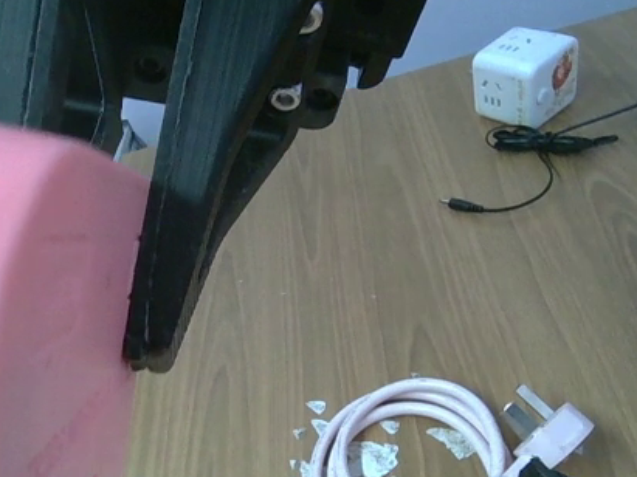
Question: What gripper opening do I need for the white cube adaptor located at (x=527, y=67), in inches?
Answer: The white cube adaptor located at (x=527, y=67): about 3.1 inches.

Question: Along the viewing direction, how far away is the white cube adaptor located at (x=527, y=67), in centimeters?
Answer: It's roughly 44.9 centimeters from the lens.

